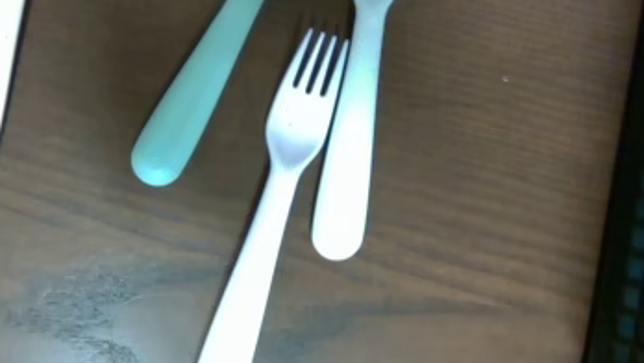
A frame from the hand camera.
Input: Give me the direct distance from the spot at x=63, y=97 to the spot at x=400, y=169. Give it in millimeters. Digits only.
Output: 146
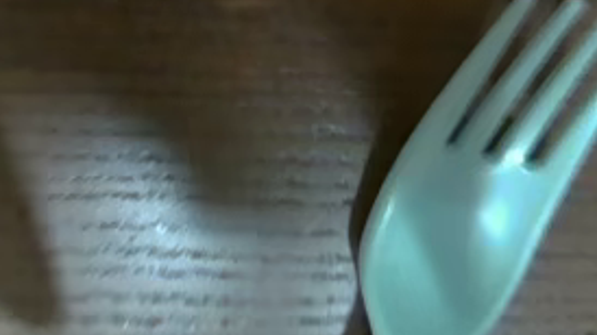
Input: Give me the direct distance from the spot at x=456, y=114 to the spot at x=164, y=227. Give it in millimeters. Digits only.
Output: 44
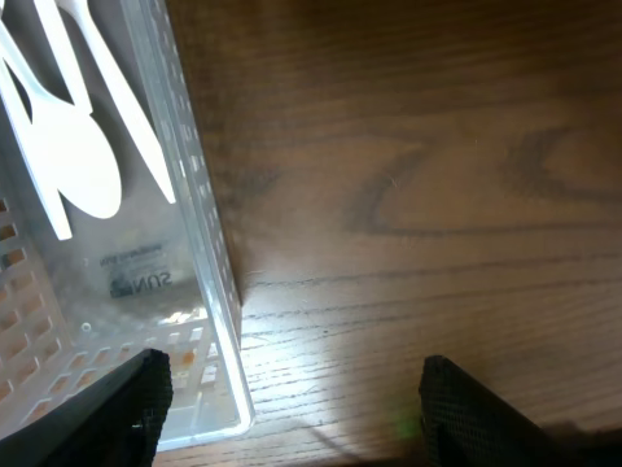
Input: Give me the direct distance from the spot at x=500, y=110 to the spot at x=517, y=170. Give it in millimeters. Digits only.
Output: 34
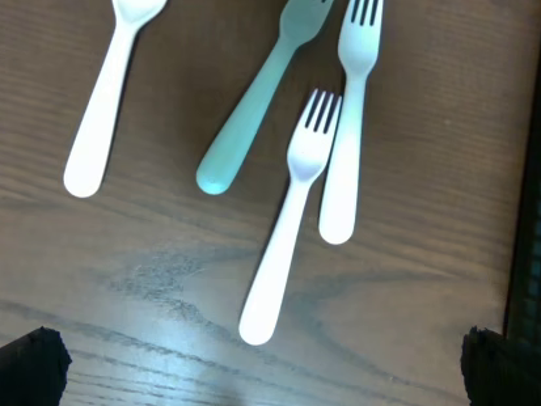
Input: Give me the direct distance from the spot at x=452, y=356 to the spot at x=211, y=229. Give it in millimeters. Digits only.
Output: 178
